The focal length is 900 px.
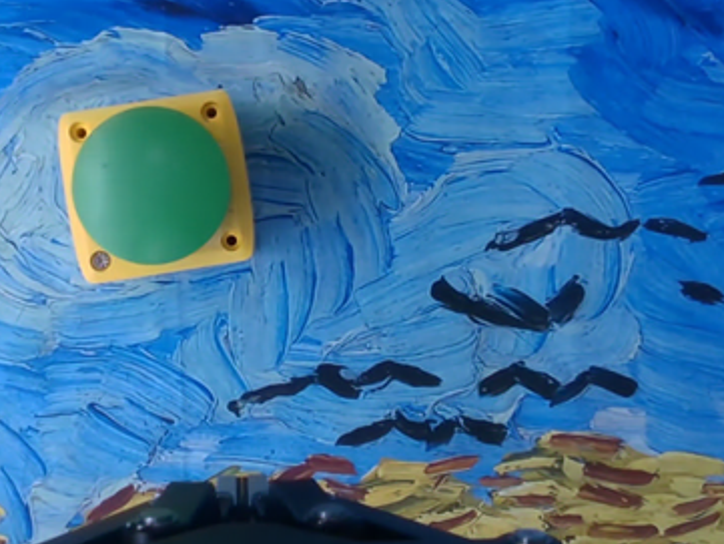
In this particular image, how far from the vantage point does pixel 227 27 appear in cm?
41.9

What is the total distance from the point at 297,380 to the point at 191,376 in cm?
5.0

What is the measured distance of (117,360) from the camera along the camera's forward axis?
417mm

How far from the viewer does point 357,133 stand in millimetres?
428

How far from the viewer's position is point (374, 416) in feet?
1.417

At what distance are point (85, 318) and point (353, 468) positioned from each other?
145mm

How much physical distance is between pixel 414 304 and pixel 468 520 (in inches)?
4.11

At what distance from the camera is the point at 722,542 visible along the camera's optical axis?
0.453 m

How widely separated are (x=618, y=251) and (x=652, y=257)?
0.64 inches

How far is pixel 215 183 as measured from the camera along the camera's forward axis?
13.35 inches

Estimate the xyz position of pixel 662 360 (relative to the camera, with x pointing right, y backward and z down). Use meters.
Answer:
(0.140, -0.447, 0.041)

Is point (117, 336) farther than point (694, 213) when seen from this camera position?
No

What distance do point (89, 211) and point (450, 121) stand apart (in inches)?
7.18

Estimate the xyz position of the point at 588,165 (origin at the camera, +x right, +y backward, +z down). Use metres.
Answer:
(0.106, -0.441, -0.050)

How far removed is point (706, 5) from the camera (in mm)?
446

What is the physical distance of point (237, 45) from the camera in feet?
1.378

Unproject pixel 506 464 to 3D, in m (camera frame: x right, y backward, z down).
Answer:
(0.067, -0.440, 0.090)

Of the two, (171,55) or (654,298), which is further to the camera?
(654,298)

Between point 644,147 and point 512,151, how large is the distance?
0.062 meters

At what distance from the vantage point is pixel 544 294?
44.0 centimetres
